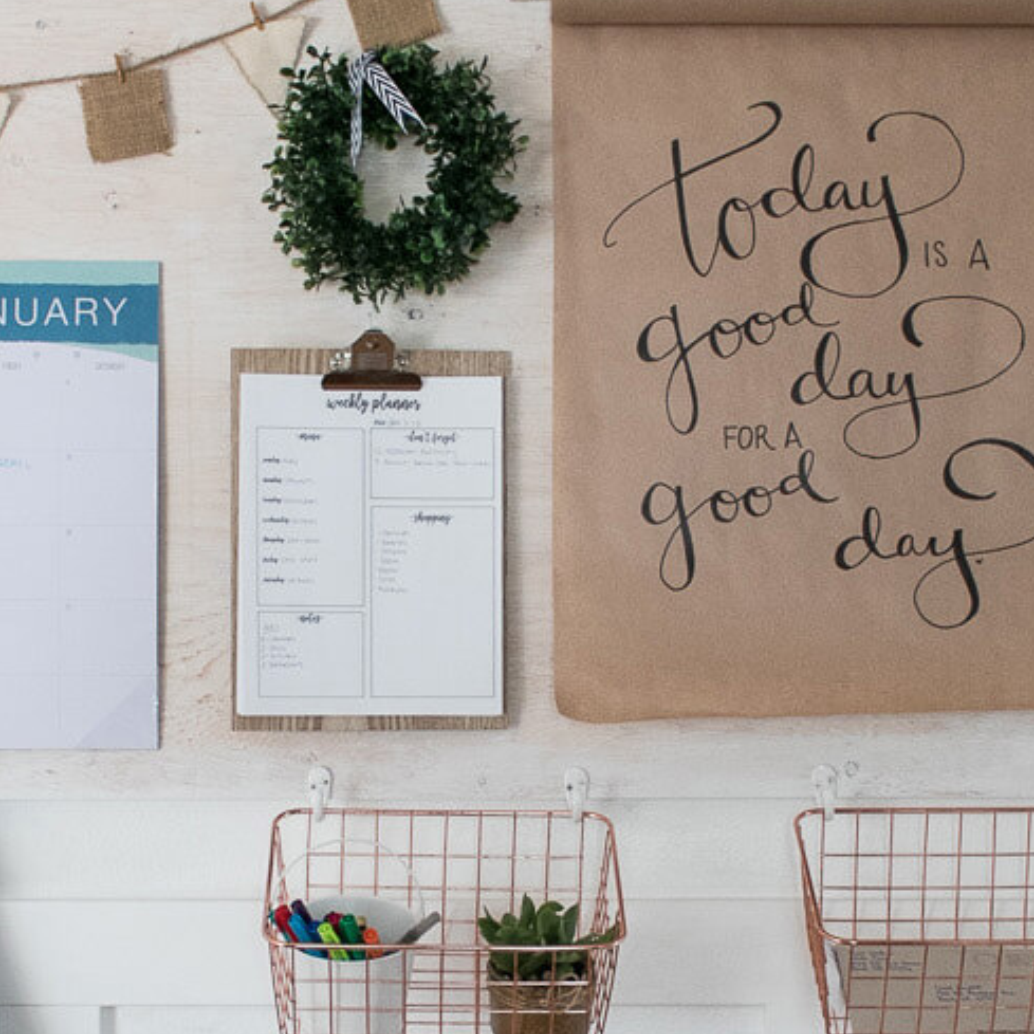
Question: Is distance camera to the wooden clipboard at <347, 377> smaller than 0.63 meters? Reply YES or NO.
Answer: NO

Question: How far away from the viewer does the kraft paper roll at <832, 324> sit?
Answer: Approximately 1.52 meters

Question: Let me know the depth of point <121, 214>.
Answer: Approximately 1.53 meters

